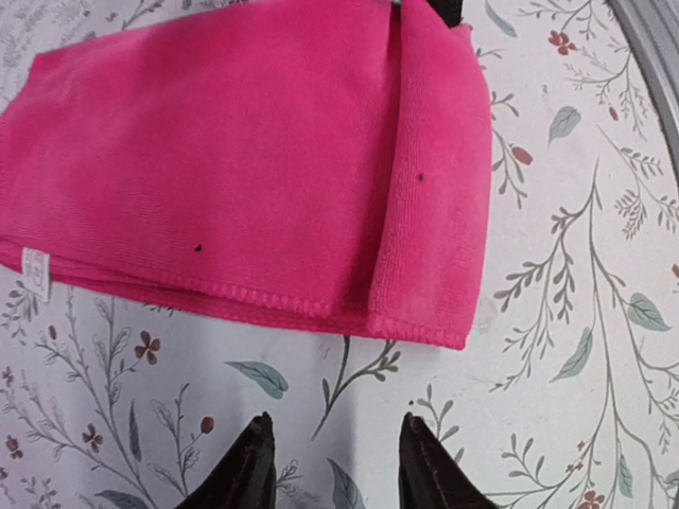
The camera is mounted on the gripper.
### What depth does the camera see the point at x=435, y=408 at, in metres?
About 0.126 m.

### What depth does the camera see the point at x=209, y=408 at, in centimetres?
The camera is 13.3 cm from the point at x=209, y=408.

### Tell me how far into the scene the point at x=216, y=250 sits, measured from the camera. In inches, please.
I'd say 5.0 in.

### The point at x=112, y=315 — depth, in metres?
Somewhere near 0.143 m.

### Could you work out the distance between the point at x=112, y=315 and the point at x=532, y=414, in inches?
Around 7.4 in, point to point.

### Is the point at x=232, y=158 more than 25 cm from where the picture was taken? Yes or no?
no

